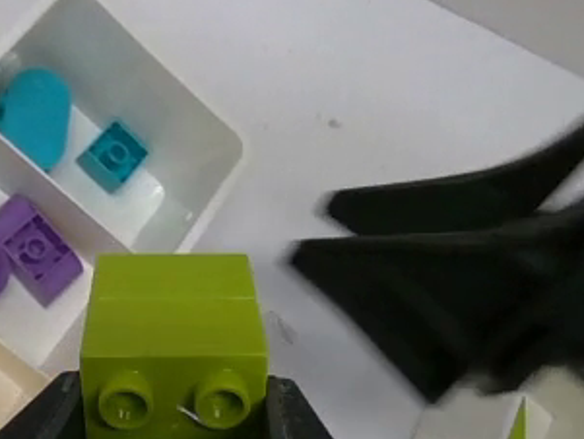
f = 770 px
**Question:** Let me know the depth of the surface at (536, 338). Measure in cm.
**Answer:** 27.8 centimetres

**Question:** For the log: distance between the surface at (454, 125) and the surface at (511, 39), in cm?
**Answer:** 12.0 centimetres

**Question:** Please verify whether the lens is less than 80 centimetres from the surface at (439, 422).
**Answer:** yes

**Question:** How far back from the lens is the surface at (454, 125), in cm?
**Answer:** 69.1 centimetres

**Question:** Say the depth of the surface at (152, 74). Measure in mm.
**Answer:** 440 millimetres

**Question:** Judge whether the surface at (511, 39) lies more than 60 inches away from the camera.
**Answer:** no

